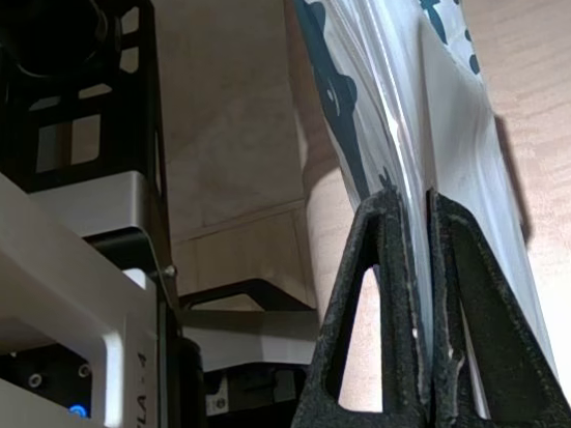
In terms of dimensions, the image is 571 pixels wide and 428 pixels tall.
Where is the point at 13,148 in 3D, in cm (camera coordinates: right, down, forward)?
(-23.2, -5.6, 60.7)

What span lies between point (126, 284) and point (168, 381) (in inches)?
3.13

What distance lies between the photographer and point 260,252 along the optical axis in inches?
50.96

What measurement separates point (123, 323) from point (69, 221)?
0.408 feet

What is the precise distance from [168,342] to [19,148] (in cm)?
22.8

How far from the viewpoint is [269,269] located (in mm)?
1267

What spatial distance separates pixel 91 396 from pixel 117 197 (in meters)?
0.15

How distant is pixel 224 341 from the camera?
0.94 m

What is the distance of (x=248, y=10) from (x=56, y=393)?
1.33 meters

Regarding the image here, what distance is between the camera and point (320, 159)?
0.38 m

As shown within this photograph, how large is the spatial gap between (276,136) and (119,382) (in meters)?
1.05

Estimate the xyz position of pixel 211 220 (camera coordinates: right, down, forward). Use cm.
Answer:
(-14.3, 1.2, 138.0)

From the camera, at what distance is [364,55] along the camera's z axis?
13.4cm

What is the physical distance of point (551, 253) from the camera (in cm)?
31.2

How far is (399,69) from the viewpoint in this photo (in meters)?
0.13

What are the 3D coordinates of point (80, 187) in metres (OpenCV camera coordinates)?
(-0.161, -0.021, 0.553)

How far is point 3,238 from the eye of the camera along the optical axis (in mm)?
339

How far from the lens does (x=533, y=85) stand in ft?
1.18
